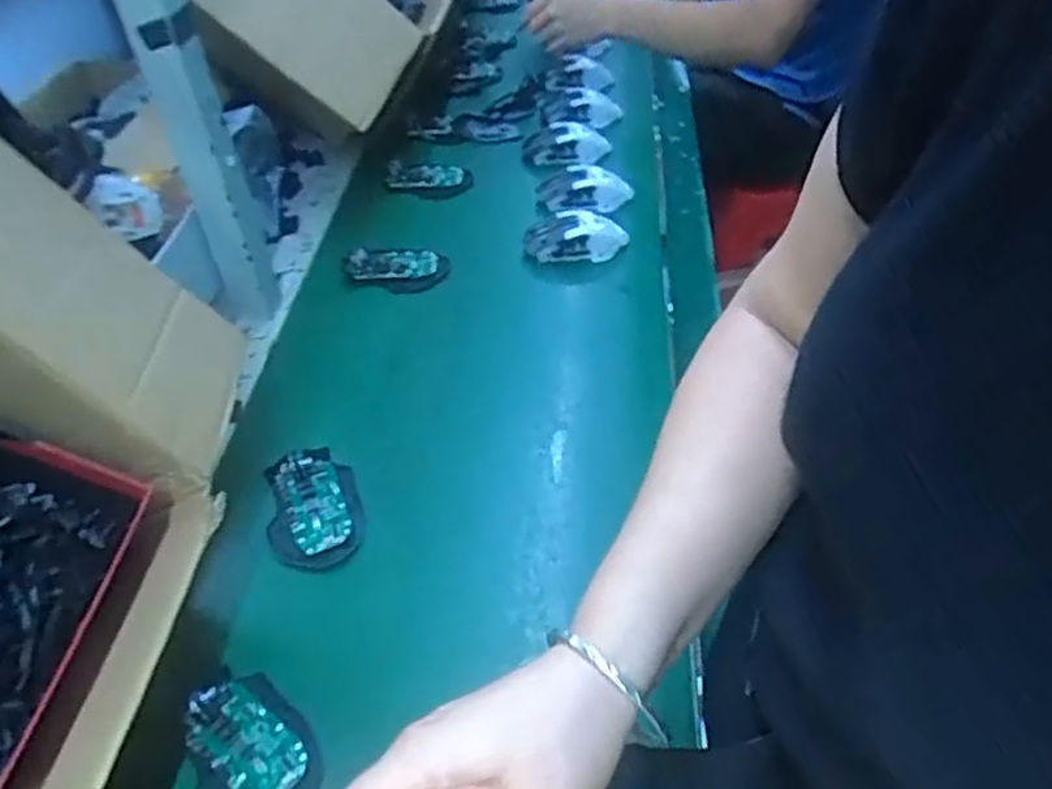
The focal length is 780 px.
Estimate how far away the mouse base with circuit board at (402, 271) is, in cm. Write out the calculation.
Edge pixels: (342, 271), (450, 271)
Actual size ≈ 12.0 cm
Apparent size = 450 - 342 = 108 px
Distance from the camera = focal length · actual size / apparent size = 780 · 12.0 / 108 = 86.7 cm
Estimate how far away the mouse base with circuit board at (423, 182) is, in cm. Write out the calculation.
Edge pixels: (385, 177), (472, 184)
Actual size ≈ 11.2 cm
Apparent size = √((472 - 385)² + (184 - 177)²) = 87 px
Distance from the camera = focal length · actual size / apparent size = 780 · 11.2 / 87 = 100.4 cm
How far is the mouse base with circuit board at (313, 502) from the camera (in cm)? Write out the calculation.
Edge pixels: (313, 448), (313, 571)
Actual size ≈ 10.1 cm
Apparent size = 571 - 448 = 123 px
Distance from the camera = focal length · actual size / apparent size = 780 · 10.1 / 123 = 64.0 cm
